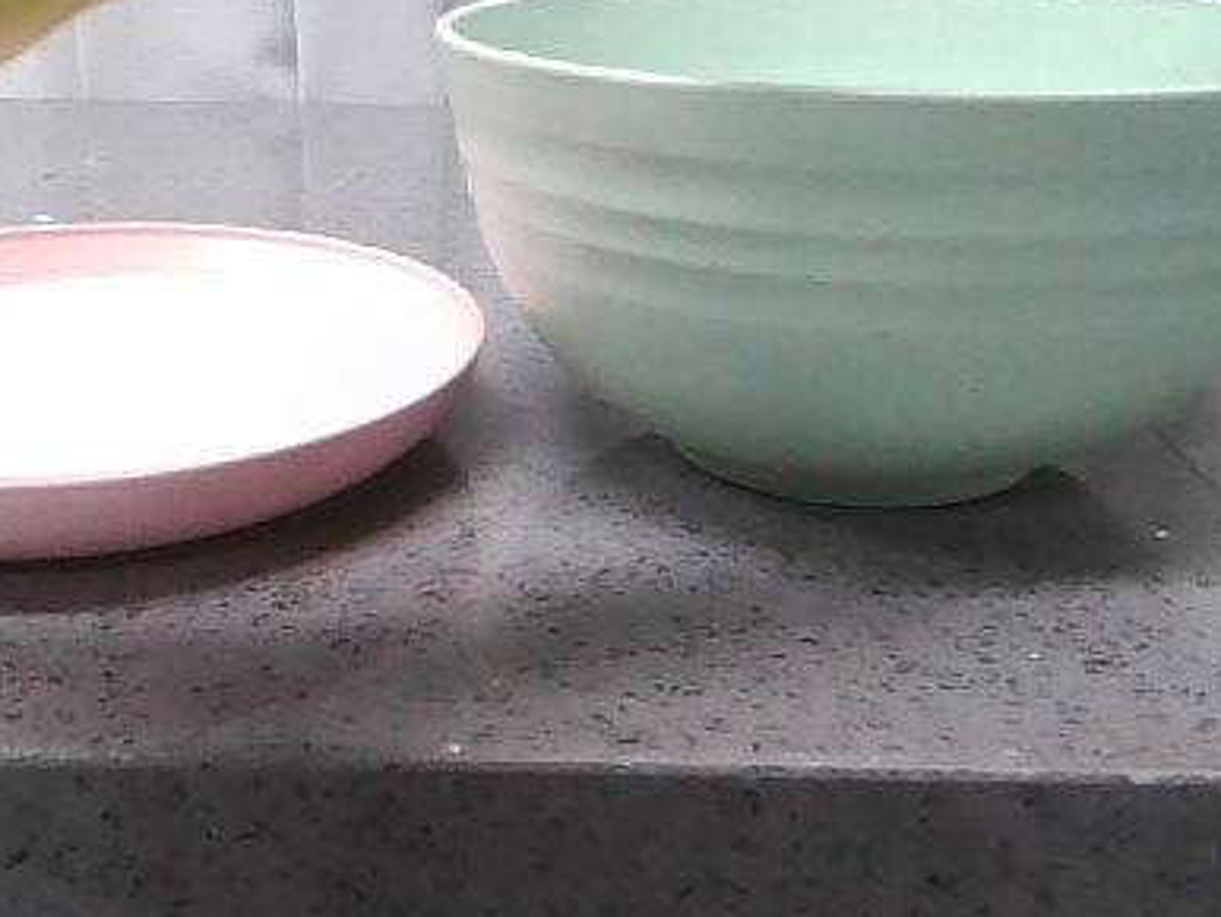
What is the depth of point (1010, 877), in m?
0.26
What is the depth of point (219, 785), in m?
0.25
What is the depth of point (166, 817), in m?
0.26
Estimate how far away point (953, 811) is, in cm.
25.3
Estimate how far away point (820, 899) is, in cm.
26.0
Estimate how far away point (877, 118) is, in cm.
25.5
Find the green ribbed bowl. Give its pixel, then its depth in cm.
(833, 238), 26.7 cm
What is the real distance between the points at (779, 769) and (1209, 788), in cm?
6.9
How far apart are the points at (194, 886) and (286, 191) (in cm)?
65.1
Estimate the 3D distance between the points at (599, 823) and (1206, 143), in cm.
15.2
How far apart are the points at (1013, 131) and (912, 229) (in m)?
0.02
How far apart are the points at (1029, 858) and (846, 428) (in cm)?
8.6
